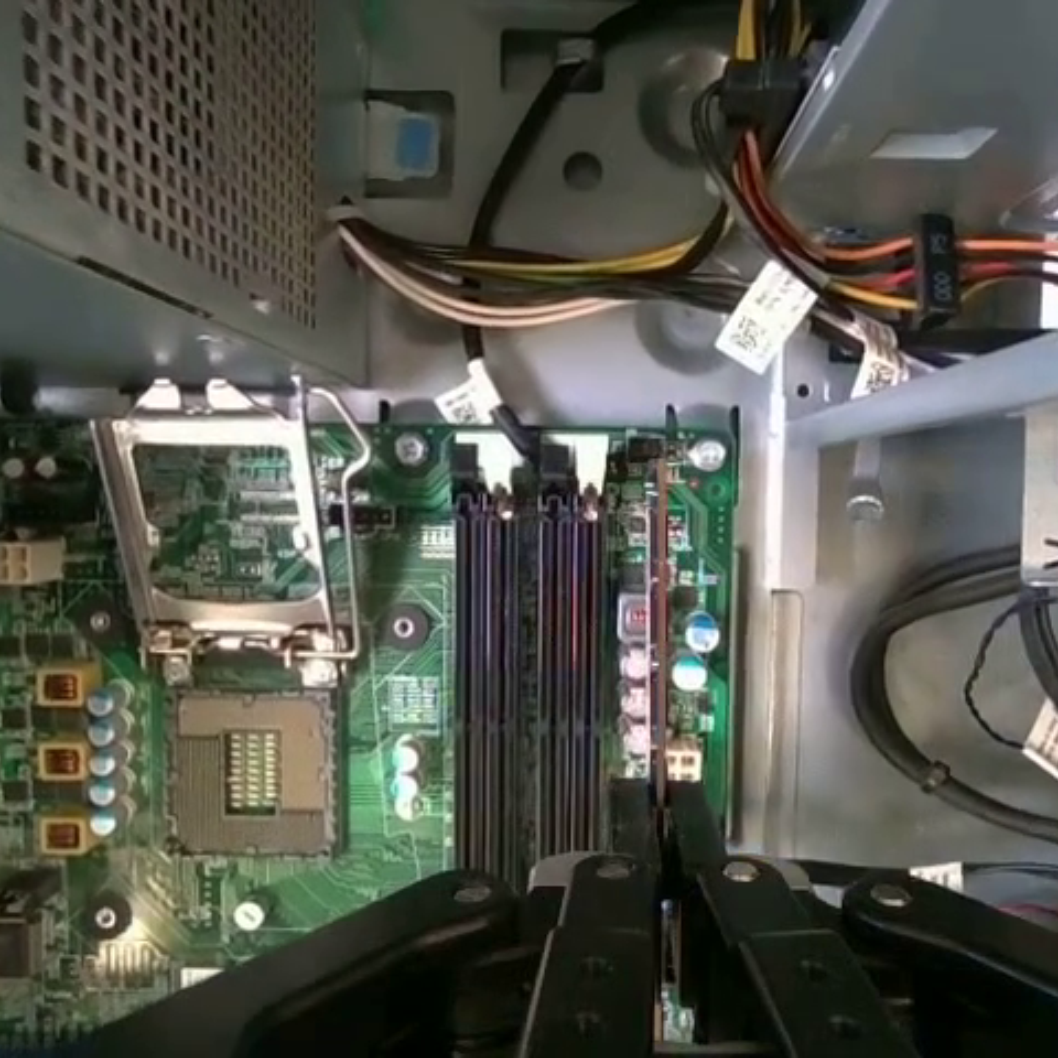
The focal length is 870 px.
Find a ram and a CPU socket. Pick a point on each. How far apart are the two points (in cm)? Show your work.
Ram: pixel (662, 640), depth ≈ 20.8 cm
CPU socket: pixel (247, 761), depth ≈ 21.5 cm
Offset in the image plane ≈ 10.7 cm
Depth offset = 21.5 - 20.8 = 0.7 cm
Distance = √(offset in the image plane² + depth offset²) = √(10.7² + 0.7²) = 10.7 cm
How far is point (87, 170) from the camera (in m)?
0.096
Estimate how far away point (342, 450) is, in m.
0.210
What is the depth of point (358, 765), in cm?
21.6
